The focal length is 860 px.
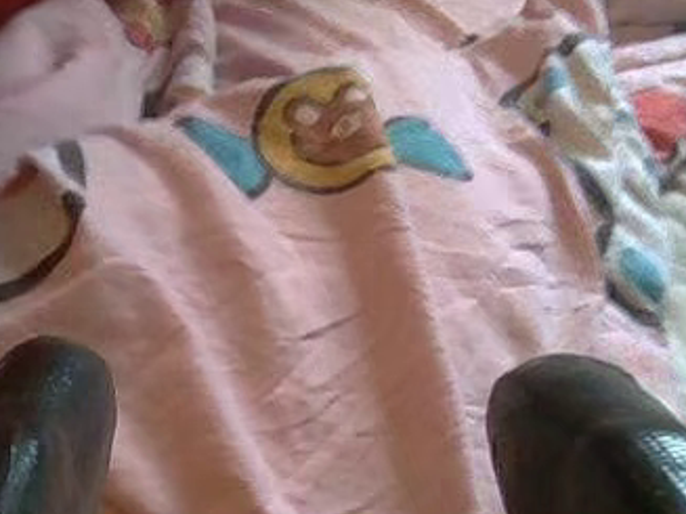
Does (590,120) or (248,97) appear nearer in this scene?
(248,97)

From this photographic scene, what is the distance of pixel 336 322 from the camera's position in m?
0.30

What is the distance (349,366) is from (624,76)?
0.38 meters

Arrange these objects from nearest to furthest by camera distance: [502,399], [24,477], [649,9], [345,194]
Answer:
[24,477] < [502,399] < [345,194] < [649,9]

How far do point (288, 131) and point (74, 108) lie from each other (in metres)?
0.10

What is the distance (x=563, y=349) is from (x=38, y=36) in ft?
1.01

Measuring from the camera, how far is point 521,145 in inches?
17.40

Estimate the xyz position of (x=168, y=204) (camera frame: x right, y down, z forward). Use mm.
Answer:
(-63, -19, 302)

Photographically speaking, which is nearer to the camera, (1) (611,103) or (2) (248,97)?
(2) (248,97)

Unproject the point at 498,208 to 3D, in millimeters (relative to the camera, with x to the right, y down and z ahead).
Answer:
(67, -21, 387)

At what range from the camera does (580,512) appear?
8.0 cm

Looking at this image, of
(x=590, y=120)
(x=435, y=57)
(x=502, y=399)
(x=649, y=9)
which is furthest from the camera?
(x=649, y=9)

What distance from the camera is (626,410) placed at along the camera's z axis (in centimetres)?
8.1

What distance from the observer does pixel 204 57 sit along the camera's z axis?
532 millimetres

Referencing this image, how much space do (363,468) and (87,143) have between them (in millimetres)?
156

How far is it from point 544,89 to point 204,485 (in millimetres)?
331

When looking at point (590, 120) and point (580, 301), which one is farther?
point (590, 120)

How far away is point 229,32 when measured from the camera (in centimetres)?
58.5

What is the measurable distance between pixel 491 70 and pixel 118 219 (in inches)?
12.47

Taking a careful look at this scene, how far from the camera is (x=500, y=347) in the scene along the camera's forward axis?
0.33 meters

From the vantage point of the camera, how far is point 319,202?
1.126ft

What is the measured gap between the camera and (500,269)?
35.7 cm

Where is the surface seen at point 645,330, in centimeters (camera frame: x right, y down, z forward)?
(13.3, 3.3, 39.0)
